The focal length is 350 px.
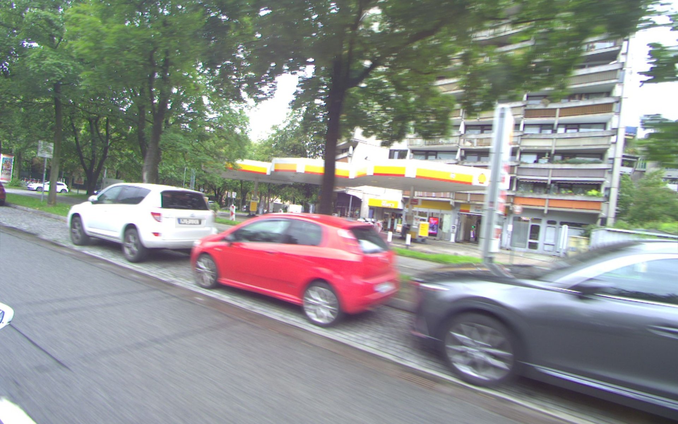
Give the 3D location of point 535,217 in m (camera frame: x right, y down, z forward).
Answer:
(19.30, -0.43, 34.49)

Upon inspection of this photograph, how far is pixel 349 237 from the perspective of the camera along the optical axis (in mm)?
5056

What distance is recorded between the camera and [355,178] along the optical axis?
1049 inches

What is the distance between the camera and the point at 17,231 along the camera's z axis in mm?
9972

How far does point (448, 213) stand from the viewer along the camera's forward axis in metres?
38.5

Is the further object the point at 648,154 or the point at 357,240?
the point at 648,154

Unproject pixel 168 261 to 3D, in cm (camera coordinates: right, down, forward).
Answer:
(-398, 88, 805)

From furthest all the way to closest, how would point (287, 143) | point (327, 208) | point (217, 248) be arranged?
1. point (287, 143)
2. point (327, 208)
3. point (217, 248)

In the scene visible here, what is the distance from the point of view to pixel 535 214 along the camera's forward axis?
3443 centimetres

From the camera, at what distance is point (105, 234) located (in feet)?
26.7

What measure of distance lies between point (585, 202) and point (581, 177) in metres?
2.27

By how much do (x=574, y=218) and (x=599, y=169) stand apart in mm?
4866

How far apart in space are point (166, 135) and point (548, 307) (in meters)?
21.7

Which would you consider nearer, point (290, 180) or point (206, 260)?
point (206, 260)

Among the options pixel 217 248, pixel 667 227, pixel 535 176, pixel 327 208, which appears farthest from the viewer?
pixel 535 176

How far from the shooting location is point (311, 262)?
196 inches

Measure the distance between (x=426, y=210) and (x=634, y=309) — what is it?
37.4 metres

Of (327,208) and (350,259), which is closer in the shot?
(350,259)

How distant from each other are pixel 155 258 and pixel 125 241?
0.75 metres

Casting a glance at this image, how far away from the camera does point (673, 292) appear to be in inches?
140

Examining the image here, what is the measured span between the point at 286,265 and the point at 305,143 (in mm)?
48824

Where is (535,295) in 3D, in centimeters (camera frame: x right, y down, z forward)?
(192, 71, 343)

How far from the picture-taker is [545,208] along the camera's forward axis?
108 feet
